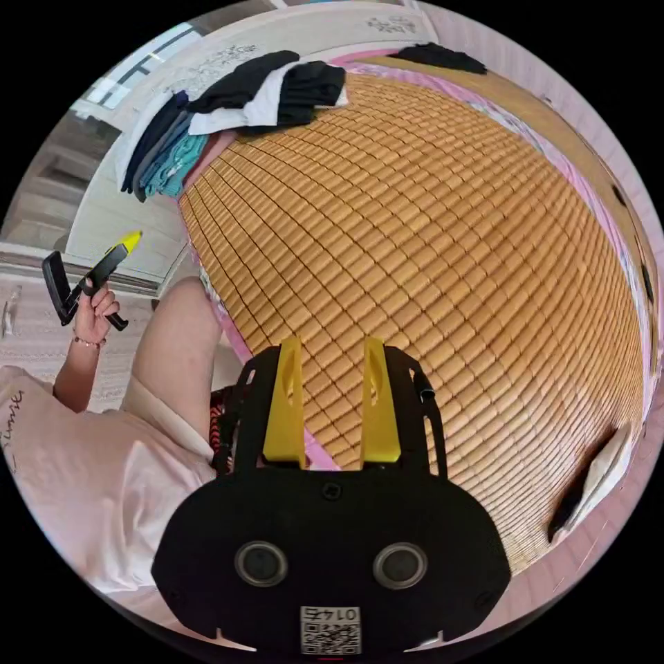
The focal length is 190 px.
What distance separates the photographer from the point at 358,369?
24.7cm

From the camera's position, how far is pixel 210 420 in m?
0.330

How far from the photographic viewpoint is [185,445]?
0.874ft

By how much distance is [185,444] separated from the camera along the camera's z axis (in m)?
0.267
